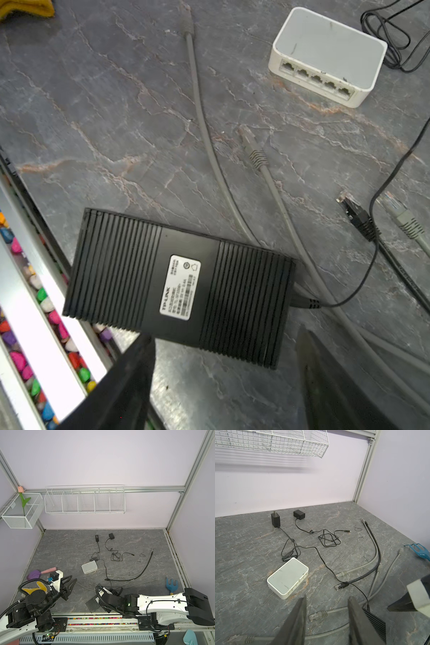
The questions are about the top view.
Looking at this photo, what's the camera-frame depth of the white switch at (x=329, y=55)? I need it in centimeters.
23.7
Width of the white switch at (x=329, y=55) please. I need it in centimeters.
10.4
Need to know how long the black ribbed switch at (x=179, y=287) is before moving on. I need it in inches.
5.8
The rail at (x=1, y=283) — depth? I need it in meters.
0.185
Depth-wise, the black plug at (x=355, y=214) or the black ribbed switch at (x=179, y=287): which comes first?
black ribbed switch
